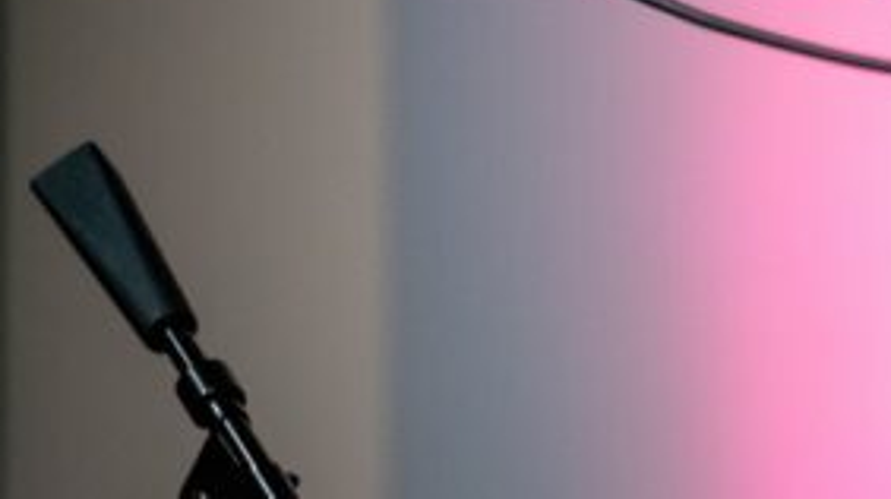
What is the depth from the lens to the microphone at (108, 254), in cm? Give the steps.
Opposite edges: (60, 155), (190, 334)
True size across the view ~ 13.5 cm
Apparent size = sqrt((190 - 60)**2 + (334 - 155)**2) = 221 px
Focal length ~ 7890 px
Distance = focal length * true size / apparent size = 7890 * 13.5 / 221 = 482.0 cm
